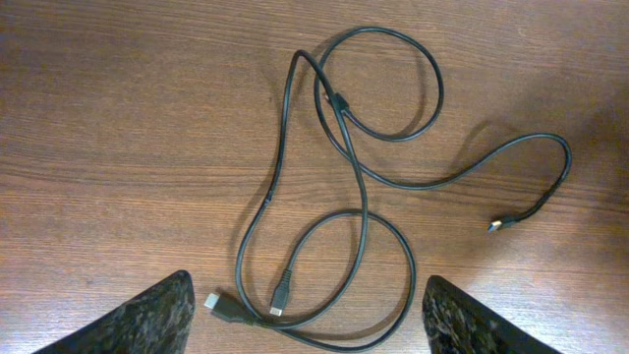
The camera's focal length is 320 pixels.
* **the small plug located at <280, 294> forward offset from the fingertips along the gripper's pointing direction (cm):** 16.7
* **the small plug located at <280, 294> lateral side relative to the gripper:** left
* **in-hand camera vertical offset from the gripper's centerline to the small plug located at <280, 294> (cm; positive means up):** -17.6
